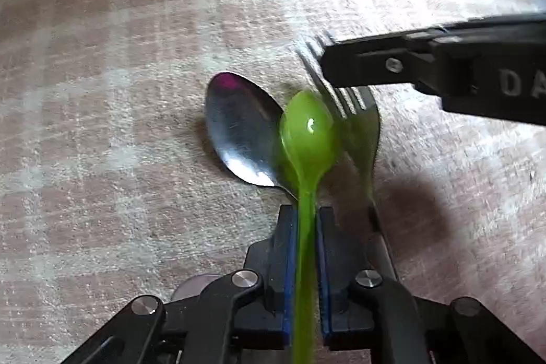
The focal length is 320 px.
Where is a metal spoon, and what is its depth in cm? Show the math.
Location: (241, 114)
Edge pixels: (236, 74), (256, 185)
Size in the image = √((256 - 236)² + (185 - 74)²) = 113 px
True size ≈ 4.6 cm
Distance from the camera = focal length × true size / size in the image = 320 × 4.6 / 113 = 13.0 cm
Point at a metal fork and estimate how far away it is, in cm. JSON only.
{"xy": [352, 107], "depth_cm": 15.0}
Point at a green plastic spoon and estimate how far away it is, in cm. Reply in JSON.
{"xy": [311, 142], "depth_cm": 12.9}
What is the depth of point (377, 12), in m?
0.19
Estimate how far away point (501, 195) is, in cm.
16.3
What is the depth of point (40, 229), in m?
0.10
